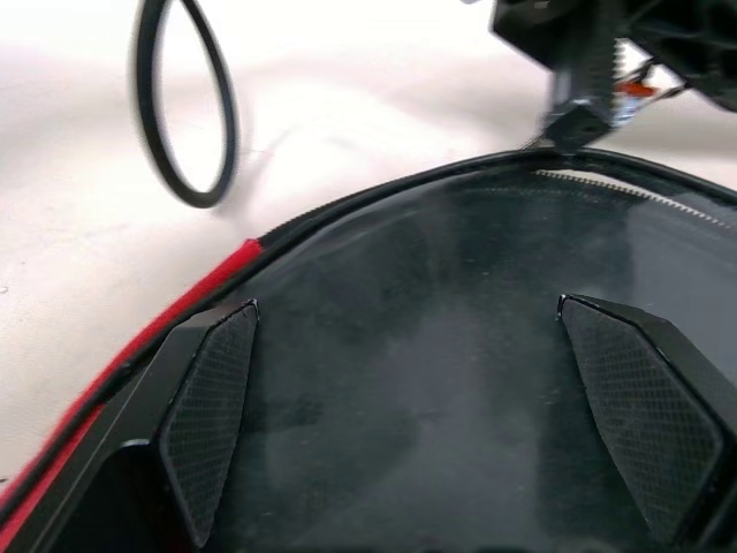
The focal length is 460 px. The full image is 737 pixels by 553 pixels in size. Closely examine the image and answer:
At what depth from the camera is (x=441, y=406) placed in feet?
0.307

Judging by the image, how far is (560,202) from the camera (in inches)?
4.96

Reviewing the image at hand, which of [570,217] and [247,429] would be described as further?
[570,217]

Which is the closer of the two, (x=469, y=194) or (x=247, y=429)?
(x=247, y=429)

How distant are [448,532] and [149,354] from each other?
6.4 centimetres

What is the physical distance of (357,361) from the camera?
98mm

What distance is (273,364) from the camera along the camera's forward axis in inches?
3.80

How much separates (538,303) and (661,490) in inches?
1.92

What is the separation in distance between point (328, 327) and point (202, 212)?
67mm

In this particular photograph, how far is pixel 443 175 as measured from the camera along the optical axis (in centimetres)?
12.8

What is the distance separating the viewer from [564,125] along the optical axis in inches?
4.75

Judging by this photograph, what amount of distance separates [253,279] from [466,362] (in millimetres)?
52

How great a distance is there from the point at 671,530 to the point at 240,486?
69mm

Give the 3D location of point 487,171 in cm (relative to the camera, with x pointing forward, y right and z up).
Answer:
(13.1, 3.6, 3.1)

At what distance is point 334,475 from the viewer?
85mm

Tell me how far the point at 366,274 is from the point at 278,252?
0.072ft

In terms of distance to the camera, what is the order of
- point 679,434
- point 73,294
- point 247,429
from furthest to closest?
point 73,294 → point 247,429 → point 679,434

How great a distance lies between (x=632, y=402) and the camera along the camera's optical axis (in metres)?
0.075

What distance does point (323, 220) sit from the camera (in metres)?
0.115

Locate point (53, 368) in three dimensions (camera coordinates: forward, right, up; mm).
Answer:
(108, -74, -22)

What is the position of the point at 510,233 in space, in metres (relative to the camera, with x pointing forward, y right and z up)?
(0.120, 0.039, 0.012)

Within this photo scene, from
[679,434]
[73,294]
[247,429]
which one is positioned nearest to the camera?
[679,434]

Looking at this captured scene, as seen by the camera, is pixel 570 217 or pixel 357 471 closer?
pixel 357 471
